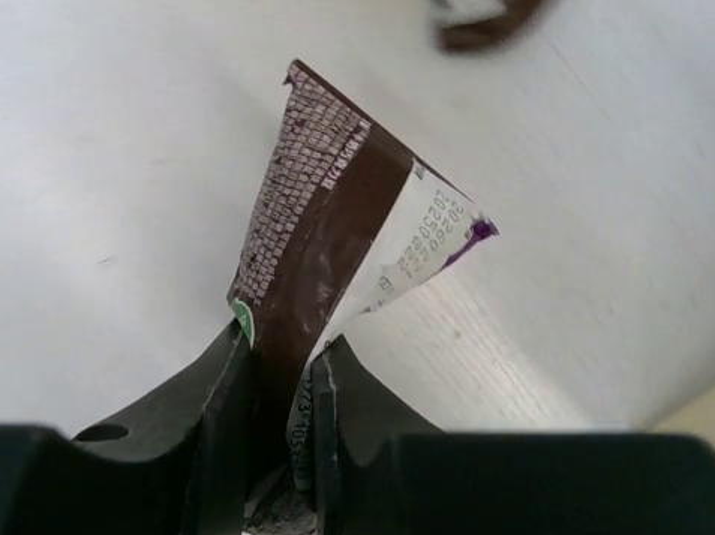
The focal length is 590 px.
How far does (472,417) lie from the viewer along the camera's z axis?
229 millimetres

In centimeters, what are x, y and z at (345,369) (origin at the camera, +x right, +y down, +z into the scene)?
(-0.2, 1.8, 10.4)

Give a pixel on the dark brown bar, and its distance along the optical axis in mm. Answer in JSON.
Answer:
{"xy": [318, 222], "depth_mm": 115}

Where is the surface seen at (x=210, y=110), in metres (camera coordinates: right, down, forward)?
(-0.058, -0.062, 0.226)

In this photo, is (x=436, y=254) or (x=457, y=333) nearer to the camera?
(x=436, y=254)

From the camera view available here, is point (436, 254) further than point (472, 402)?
No

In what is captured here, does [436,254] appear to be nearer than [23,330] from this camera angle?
Yes

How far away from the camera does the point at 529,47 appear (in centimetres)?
22.9

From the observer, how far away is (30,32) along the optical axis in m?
0.223

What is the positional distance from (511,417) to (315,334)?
14.2 centimetres

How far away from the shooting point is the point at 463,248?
0.482 feet

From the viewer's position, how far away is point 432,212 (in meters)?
0.130

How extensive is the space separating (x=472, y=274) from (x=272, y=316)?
13.0cm

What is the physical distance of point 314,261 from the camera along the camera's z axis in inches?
4.48

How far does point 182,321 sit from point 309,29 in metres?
0.125

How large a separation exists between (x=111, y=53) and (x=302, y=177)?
0.152 meters

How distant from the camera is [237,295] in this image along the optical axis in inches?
4.78

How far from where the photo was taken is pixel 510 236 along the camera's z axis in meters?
0.230
